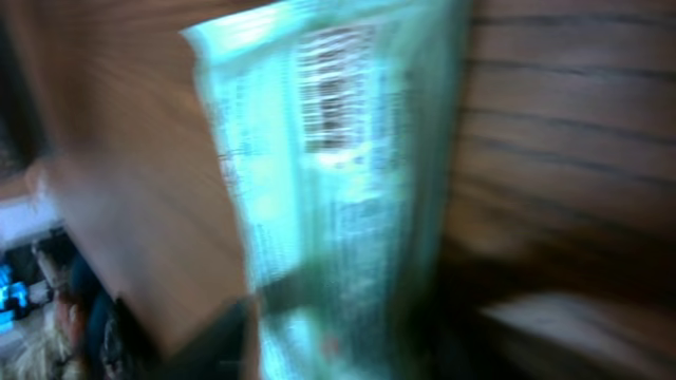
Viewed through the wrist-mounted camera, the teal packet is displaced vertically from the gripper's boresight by 63 millimetres up.
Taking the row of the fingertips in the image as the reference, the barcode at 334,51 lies above it.
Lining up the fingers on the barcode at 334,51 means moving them 0 millimetres right and 68 millimetres up.
